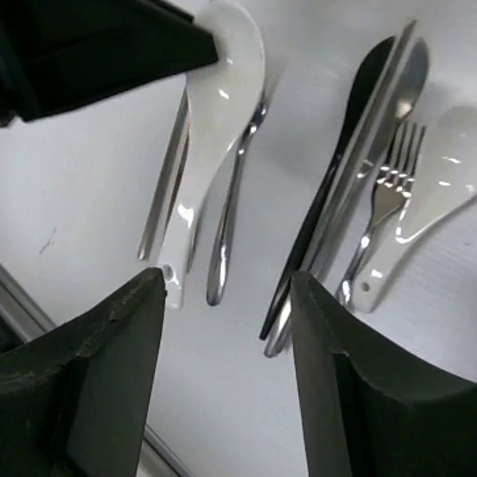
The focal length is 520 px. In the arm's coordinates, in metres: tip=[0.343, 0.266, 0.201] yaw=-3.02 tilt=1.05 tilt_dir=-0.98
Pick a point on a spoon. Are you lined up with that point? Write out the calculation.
Spoon: at (224, 91)
Going straight down, the gripper lands at: (433, 251)
Offset right in the image ≈ -0.059 m
Offset up in the image ≈ 0.078 m
Image right, in the arm's axes = (cos(yaw), sin(yaw)) = (cos(-3.02), sin(-3.02)) = (-0.993, -0.121)
Image up, in the arm's axes = (-sin(yaw), cos(yaw)) = (0.121, -0.993)
Move = offset right × image right + offset up × image up = -0.059 × (-0.993, -0.121) + 0.078 × (0.121, -0.993) = (0.068, -0.070) m
New position = tip + move = (0.343, 0.266) + (0.068, -0.070) = (0.411, 0.196) m
Distance to move = √(0.068² + (-0.070)²) = 0.098 m
Lined up (within 0.02 m)? 0.098 ≥ 0.02, so no
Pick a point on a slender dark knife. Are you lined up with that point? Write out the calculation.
Slender dark knife: at (369, 71)
Going straight down, the gripper lands at: (433, 251)
Offset right in the image ≈ -0.035 m
Offset up in the image ≈ 0.107 m
Image right, in the arm's axes = (cos(yaw), sin(yaw)) = (cos(-3.02), sin(-3.02)) = (-0.993, -0.121)
Image up, in the arm's axes = (-sin(yaw), cos(yaw)) = (0.121, -0.993)
Move = offset right × image right + offset up × image up = -0.035 × (-0.993, -0.121) + 0.107 × (0.121, -0.993) = (0.048, -0.102) m
New position = tip + move = (0.343, 0.266) + (0.048, -0.102) = (0.391, 0.164) m
Distance to move = √(0.048² + (-0.102)²) = 0.113 m
Lined up (within 0.02 m)? 0.113 ≥ 0.02, so no
